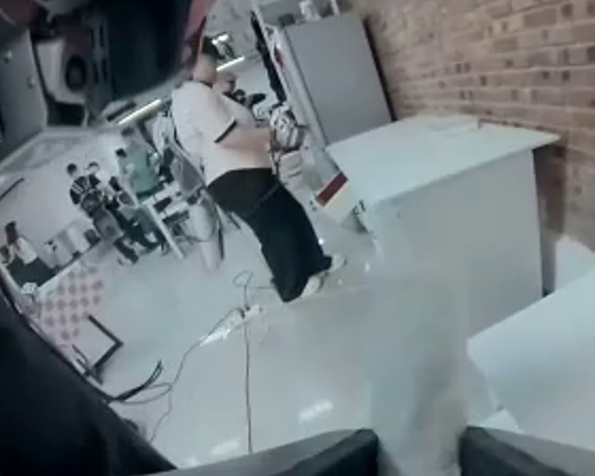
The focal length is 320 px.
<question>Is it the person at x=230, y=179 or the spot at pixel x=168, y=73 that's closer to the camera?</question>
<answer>spot at pixel x=168, y=73</answer>
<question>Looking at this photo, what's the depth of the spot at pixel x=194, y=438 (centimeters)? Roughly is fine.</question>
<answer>138</answer>
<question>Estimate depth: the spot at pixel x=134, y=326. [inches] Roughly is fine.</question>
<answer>104</answer>
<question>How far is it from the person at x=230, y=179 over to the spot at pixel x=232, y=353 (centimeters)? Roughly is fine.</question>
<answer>91</answer>
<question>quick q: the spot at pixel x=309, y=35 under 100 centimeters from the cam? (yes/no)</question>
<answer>No</answer>
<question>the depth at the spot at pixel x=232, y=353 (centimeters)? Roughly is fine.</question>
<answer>177</answer>
